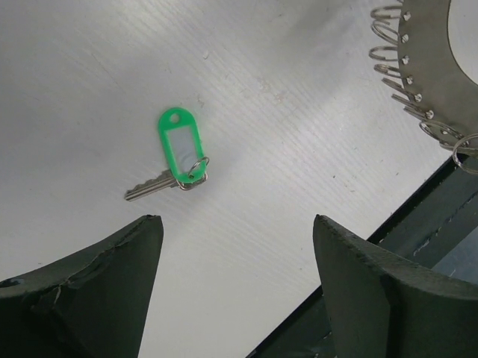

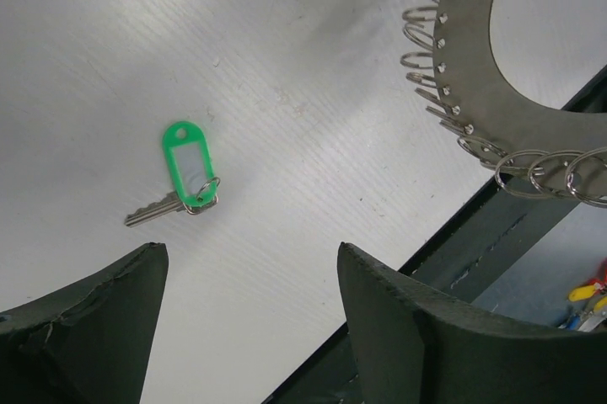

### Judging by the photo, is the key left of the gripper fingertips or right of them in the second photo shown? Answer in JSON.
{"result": "left"}

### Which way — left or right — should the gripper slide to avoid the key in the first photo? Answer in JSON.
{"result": "right"}

